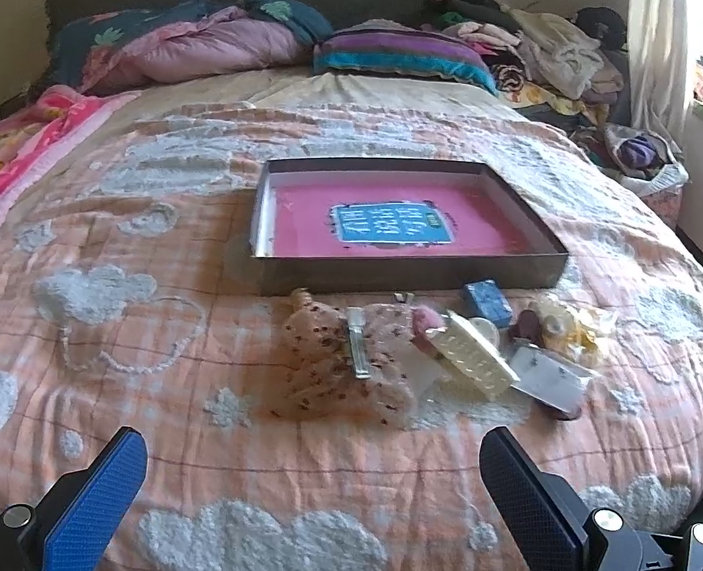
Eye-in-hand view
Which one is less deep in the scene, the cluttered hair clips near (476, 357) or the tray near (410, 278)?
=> cluttered hair clips
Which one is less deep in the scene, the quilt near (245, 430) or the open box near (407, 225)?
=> quilt
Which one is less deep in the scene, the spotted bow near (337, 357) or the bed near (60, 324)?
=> spotted bow
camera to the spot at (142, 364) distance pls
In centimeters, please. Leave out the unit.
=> 27.3
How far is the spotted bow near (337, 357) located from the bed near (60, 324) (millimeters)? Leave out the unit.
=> 257
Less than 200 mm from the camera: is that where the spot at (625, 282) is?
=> no
